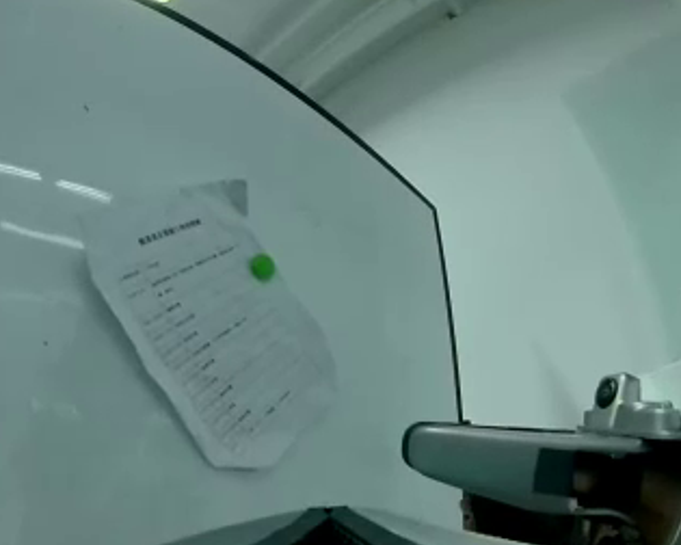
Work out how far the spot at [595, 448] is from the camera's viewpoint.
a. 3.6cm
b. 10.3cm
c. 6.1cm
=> b
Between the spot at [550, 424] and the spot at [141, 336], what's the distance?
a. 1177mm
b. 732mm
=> a
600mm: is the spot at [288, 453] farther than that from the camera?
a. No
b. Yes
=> a
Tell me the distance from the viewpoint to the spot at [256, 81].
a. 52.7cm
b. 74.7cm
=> a
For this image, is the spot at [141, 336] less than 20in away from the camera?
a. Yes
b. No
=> a
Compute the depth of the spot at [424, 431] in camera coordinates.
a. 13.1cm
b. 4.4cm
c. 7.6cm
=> a
